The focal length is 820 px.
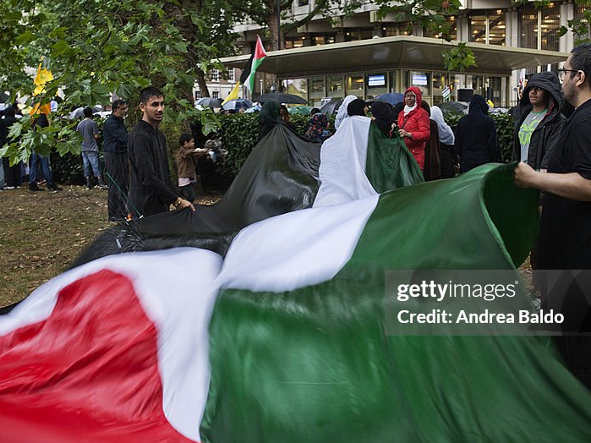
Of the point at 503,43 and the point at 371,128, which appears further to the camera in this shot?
the point at 503,43

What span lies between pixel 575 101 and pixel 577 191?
624 mm

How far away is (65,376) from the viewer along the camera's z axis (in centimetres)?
353

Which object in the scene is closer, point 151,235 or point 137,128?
point 151,235

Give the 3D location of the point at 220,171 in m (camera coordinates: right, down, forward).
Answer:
(-1.58, -1.06, 17.15)

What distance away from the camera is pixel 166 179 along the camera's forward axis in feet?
23.2

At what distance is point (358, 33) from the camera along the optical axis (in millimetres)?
56995

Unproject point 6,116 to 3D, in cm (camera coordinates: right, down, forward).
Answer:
(-676, -246, 1909)

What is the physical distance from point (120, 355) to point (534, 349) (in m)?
1.76

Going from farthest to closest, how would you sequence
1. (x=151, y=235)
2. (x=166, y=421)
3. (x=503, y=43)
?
(x=503, y=43) > (x=151, y=235) > (x=166, y=421)

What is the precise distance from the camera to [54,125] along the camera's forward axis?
303 inches

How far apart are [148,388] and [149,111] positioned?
147 inches

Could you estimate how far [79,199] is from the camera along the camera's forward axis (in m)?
17.7

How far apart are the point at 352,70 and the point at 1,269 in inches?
780

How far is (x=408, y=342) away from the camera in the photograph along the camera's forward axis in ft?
9.70

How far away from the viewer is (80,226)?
13869 millimetres

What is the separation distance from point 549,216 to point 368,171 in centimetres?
446

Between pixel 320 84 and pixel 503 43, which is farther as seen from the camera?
pixel 503 43

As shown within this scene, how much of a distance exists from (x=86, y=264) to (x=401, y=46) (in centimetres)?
2193

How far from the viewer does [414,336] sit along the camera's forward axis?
2.96m

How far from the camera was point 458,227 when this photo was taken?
124 inches

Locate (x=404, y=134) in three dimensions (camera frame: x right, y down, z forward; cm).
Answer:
(143, -114, 1068)

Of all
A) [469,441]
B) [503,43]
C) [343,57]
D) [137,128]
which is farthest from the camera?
[503,43]
